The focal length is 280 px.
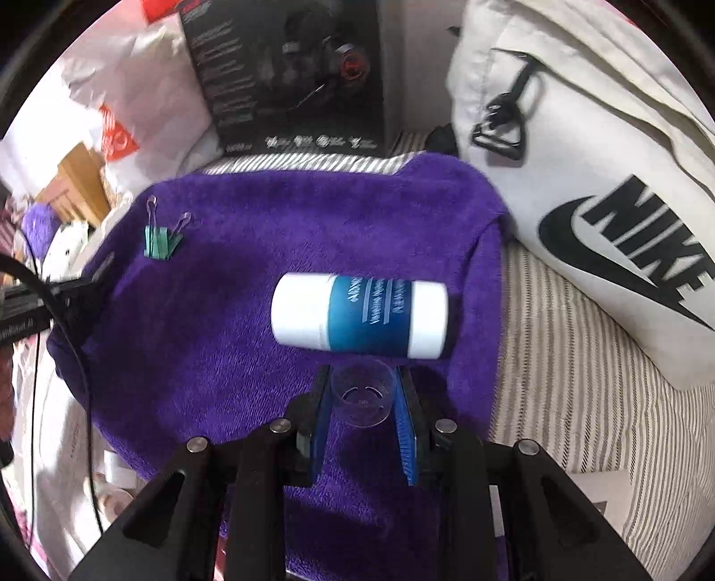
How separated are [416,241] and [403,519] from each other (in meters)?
0.15

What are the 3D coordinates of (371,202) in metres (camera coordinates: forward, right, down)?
(0.172, 0.005, -0.066)

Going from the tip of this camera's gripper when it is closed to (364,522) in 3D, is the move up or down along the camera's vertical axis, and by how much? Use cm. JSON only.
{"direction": "down", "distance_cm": 6.0}

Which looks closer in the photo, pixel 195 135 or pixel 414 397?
pixel 414 397

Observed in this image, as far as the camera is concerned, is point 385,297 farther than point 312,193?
No

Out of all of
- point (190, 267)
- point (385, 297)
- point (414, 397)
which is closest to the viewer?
point (414, 397)

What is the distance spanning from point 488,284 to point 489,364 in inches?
1.58

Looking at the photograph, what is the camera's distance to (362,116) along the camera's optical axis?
0.687 ft

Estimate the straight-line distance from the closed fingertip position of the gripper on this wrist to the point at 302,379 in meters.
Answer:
0.03

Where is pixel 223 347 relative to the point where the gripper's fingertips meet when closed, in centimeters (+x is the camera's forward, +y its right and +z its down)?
(1.5, -8.3, -1.2)

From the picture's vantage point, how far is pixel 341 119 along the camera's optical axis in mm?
217

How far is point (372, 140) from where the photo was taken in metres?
0.23

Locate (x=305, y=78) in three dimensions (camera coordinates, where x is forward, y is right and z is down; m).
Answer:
(0.183, -0.052, -0.204)

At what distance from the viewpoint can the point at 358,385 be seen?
12.1 cm

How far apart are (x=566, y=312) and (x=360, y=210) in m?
0.15

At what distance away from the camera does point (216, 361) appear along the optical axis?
0.14 meters

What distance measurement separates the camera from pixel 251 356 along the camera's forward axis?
0.460 ft

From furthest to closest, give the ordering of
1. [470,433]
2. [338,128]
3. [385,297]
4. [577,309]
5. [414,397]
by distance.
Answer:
[338,128] → [577,309] → [385,297] → [414,397] → [470,433]

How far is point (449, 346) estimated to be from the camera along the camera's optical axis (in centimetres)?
12.8

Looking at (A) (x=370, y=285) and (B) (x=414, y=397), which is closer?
(B) (x=414, y=397)

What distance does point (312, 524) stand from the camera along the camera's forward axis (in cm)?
9.4

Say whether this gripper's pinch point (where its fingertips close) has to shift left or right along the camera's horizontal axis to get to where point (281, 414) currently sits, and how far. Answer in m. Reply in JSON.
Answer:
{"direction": "left", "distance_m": 0.041}

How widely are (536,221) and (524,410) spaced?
10.9 cm

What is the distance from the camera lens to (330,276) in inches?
4.80

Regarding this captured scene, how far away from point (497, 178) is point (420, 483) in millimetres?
162

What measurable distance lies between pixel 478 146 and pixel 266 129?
0.23 meters

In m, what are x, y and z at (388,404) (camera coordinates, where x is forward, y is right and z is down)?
(0.117, 0.011, 0.045)
